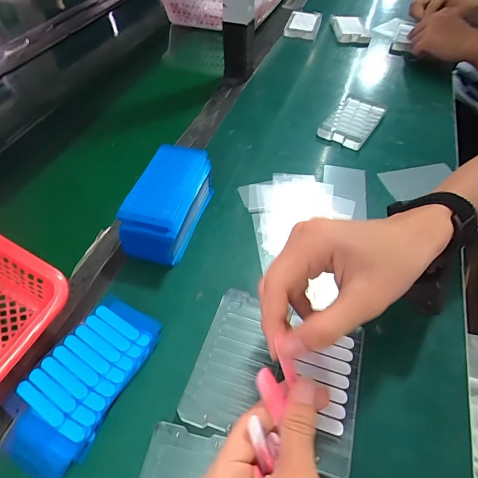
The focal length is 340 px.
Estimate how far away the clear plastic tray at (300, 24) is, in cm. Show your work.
Endpoints: (286, 22), (319, 27)
Actual span ≈ 7.6 cm
Span in the image = √((319 - 286)² + (27 - 22)²) = 33 px
Distance from the camera = focal length · actual span / span in the image = 340 · 7.6 / 33 = 78.3 cm
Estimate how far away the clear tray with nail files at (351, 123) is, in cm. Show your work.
Endpoints: (317, 135), (385, 108)
Actual span ≈ 11.6 cm
Span in the image = √((385 - 317)² + (135 - 108)²) = 73 px
Distance from the camera = focal length · actual span / span in the image = 340 · 11.6 / 73 = 54.0 cm
